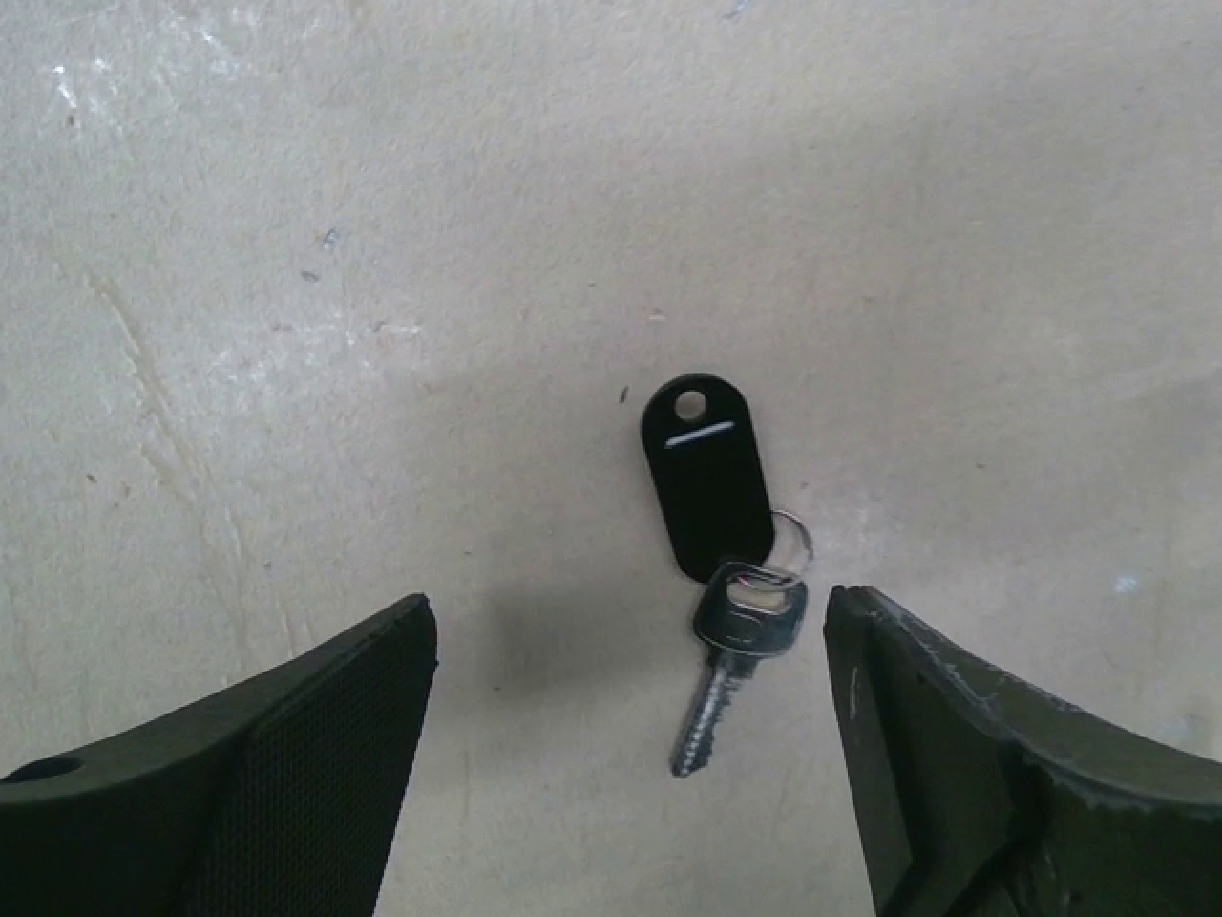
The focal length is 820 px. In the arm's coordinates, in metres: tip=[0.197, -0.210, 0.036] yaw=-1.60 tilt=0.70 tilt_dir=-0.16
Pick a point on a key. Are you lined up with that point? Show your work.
Key: pixel (755, 600)
Spot straight below the gripper: (633, 561)
Offset right in the picture ~ 0.026 m
Offset up in the picture ~ -0.009 m
Picture right, in the arm's axes = (cos(yaw), sin(yaw)) = (cos(-1.60), sin(-1.60)) = (-0.029, -1.000)
Picture up, in the arm's axes = (-sin(yaw), cos(yaw)) = (1.000, -0.029)
Move = offset right * picture right + offset up * picture up = 0.026 * (-0.029, -1.000) + (-0.009) * (1.000, -0.029) = (-0.010, -0.026) m
Goal = tip + move = (0.197, -0.210) + (-0.010, -0.026) = (0.187, -0.236) m
Length of the move = sqrt((-0.010)**2 + (-0.026)**2) = 0.028 m
Lined up (within 0.02 m)? 0.028 >= 0.02, so no
